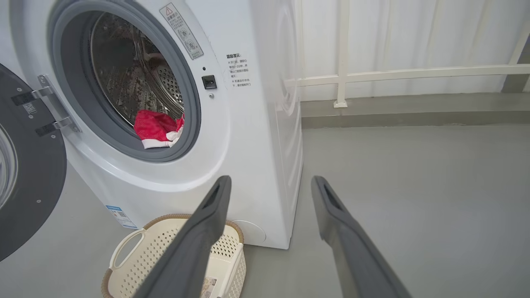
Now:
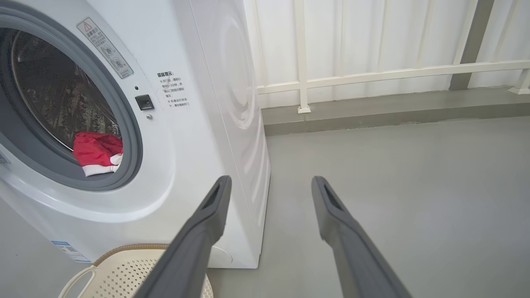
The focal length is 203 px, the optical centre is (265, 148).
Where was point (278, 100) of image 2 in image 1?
[313, 94]
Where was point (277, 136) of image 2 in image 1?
[311, 129]
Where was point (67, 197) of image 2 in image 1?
[126, 166]
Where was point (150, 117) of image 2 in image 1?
[212, 96]
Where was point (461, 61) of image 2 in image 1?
[518, 61]
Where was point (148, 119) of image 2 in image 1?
[210, 98]
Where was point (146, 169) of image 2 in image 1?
[201, 145]
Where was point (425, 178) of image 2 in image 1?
[467, 182]
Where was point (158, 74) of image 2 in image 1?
[227, 56]
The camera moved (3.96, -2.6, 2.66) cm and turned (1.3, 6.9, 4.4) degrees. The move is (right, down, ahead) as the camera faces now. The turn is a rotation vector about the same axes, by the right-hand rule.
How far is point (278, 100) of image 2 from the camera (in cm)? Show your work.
In image 1: (313, 94)
Lens distortion: small
Corrected for the turn = (313, 94) rotated by (-1.3, -6.9, -4.4) degrees = (284, 97)
Parallax in x = 284 - 278 = 6 px, too small to triangulate
Depth by eye ≈ 121.4 cm
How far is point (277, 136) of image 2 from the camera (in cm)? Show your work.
In image 1: (311, 129)
Lens distortion: small
Corrected for the turn = (311, 129) rotated by (-1.3, -6.9, -4.4) degrees = (284, 131)
Parallax in x = 284 - 277 = 7 px, too small to triangulate
Depth by eye ≈ 111.2 cm
